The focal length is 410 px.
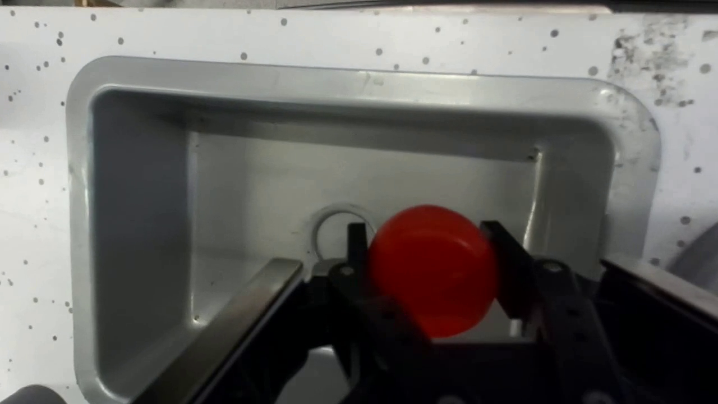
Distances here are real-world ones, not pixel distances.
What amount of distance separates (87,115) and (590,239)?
239mm

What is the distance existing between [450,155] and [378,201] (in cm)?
4.9

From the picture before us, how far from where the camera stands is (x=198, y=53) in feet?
0.624

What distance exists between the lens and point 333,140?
245 millimetres

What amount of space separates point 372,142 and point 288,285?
143mm

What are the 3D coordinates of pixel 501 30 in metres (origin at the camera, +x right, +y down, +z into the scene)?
(0.055, -0.066, 0.157)

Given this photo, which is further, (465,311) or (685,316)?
(465,311)

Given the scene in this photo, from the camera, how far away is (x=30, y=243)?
223mm

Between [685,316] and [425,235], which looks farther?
[425,235]

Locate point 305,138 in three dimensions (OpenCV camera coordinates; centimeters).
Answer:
(-3.2, -3.9, 24.9)

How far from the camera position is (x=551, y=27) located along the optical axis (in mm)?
152

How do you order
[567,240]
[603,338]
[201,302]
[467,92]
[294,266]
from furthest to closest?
1. [201,302]
2. [567,240]
3. [467,92]
4. [294,266]
5. [603,338]

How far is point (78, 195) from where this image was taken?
21.0cm

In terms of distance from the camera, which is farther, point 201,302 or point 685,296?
point 201,302

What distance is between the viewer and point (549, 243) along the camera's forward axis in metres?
0.206

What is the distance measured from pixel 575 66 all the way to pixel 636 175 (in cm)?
4.5

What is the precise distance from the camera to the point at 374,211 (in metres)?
0.245

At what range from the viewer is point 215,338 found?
9.0 cm

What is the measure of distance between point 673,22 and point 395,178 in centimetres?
13.9

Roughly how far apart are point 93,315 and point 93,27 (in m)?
0.147

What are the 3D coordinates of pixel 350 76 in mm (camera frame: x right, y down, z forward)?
(-3, -53, 173)

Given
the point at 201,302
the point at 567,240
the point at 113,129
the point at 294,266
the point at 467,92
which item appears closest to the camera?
the point at 294,266

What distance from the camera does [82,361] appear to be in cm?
22.0
